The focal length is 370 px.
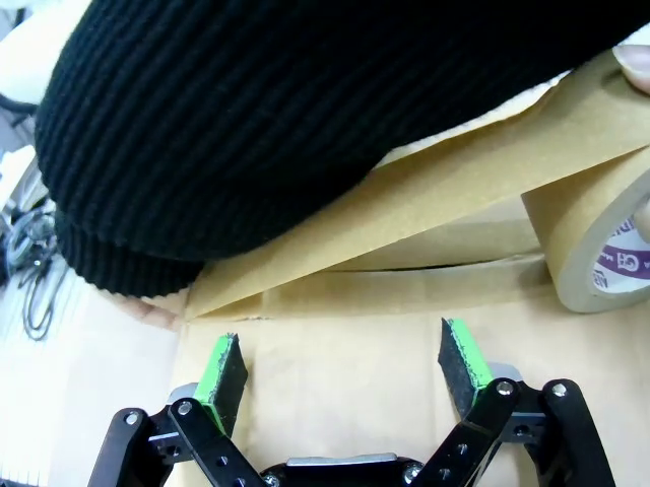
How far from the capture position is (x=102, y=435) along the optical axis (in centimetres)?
25.1

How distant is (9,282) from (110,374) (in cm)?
58.9

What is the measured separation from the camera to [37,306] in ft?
1.775

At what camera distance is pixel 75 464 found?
0.238m

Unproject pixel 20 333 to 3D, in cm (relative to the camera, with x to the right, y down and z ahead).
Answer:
(-58.4, 15.8, 51.9)

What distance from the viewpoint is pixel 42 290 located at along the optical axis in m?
0.561

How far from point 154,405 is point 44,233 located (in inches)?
23.06

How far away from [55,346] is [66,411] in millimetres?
298

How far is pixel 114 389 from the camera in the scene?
27.6 cm

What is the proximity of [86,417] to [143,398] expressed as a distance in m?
0.073

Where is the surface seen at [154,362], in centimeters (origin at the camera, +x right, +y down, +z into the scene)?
(-14.6, 9.6, 28.3)

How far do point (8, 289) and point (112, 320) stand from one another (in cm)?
55.5

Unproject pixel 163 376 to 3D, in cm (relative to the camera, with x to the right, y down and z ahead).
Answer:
(-13.5, 10.5, 27.4)

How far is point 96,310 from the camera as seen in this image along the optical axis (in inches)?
12.92

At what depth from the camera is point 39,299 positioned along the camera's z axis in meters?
0.550

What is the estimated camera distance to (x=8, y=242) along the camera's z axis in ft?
1.962

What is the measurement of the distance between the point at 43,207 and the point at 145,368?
0.693 metres

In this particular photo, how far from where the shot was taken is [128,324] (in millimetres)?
312
